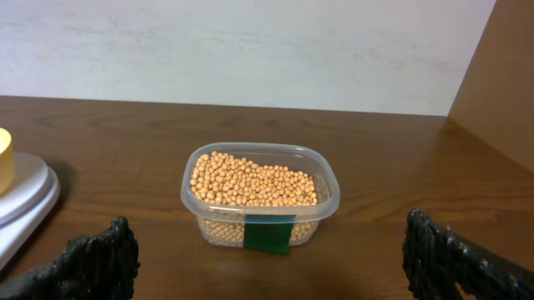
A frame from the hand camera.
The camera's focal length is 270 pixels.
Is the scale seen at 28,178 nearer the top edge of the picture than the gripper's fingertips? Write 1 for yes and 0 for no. 1
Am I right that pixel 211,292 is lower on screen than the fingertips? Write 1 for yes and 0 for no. 1
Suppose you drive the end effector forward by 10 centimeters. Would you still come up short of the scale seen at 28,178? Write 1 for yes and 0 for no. 1
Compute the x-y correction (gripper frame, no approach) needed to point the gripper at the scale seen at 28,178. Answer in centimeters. left: 25.9 and down: 8.1
